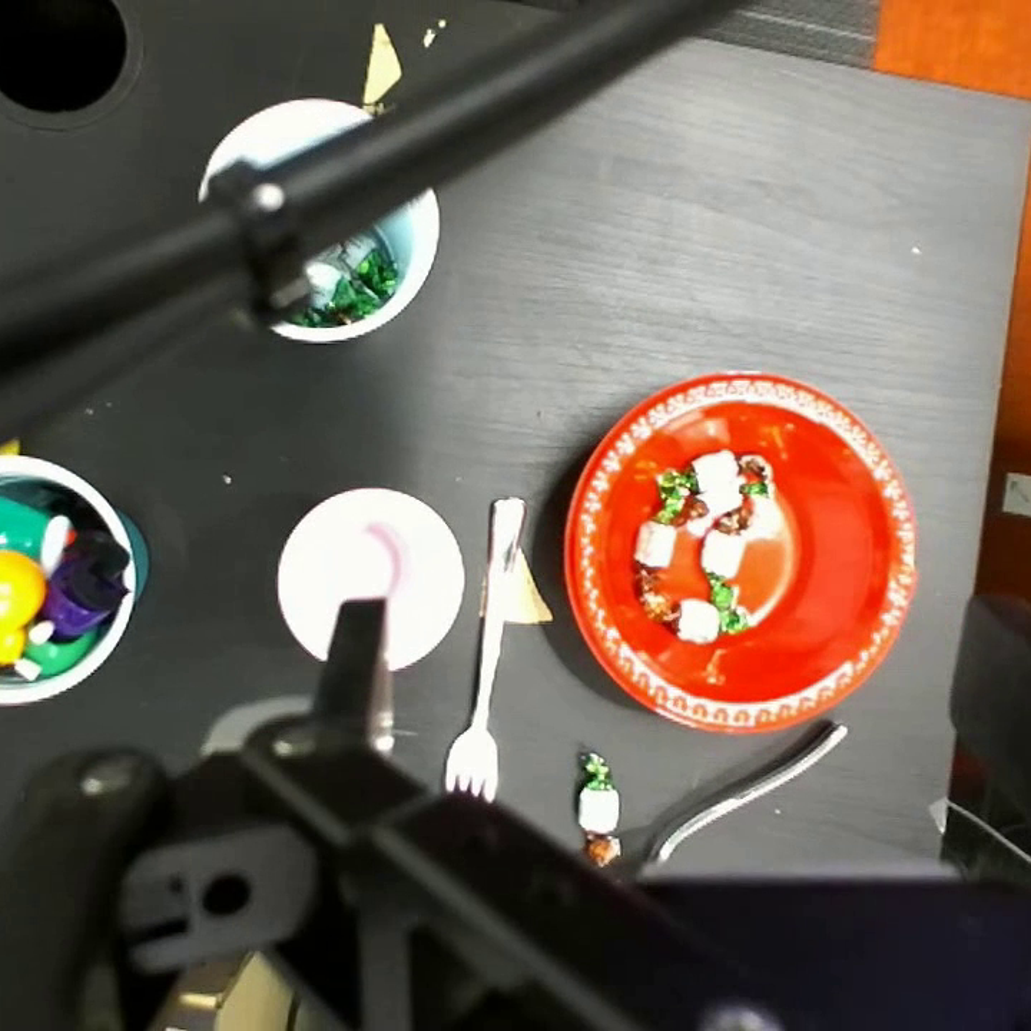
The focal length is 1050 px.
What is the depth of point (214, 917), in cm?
11.4
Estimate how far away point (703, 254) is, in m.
0.563
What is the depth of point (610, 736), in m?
0.565
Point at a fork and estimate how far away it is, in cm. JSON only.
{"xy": [473, 749], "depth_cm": 55.3}
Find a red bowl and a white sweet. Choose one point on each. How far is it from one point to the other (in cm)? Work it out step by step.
Red bowl: at (829, 574), depth ≈ 55.3 cm
White sweet: at (696, 625), depth ≈ 55.1 cm
Offset across the image ≈ 7.5 cm
Depth offset = 55.3 - 55.1 = 0.2 cm
Distance = sqrt(offset across the image^2 + depth offset^2) = sqrt(7.5^2 + 0.2^2) = 7.5 cm
